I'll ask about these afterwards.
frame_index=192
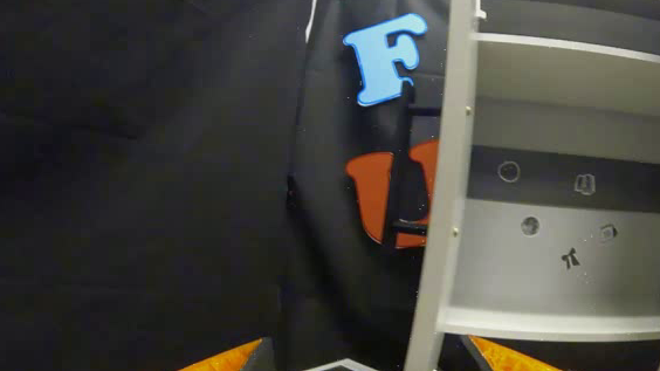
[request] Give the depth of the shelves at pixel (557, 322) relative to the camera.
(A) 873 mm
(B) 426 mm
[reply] B
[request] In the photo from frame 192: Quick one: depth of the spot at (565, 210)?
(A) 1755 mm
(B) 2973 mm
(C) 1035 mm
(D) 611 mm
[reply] D
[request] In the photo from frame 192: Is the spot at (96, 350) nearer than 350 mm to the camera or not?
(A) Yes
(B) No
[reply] B
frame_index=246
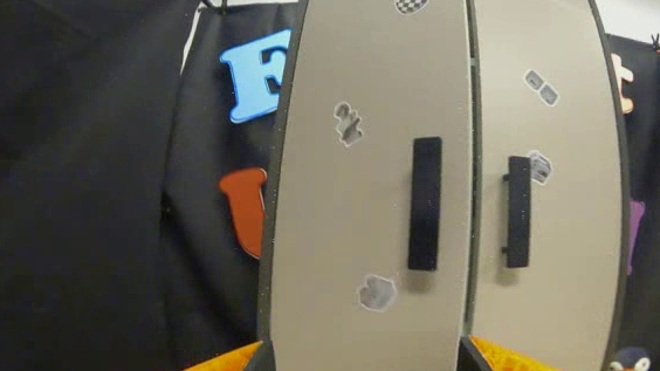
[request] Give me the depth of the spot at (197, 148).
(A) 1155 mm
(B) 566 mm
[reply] A
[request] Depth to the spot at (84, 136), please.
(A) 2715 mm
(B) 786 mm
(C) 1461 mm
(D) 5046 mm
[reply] B
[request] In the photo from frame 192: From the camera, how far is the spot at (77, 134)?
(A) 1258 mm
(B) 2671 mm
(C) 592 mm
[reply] C
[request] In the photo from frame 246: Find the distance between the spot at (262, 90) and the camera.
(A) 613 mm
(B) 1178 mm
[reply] B
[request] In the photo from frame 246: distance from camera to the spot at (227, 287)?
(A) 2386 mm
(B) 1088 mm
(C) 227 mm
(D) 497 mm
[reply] B
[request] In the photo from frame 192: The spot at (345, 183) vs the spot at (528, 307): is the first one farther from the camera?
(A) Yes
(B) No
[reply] A
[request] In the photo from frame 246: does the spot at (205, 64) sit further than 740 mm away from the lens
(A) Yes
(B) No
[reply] A
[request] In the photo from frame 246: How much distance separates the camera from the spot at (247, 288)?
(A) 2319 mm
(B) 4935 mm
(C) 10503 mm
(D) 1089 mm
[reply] D
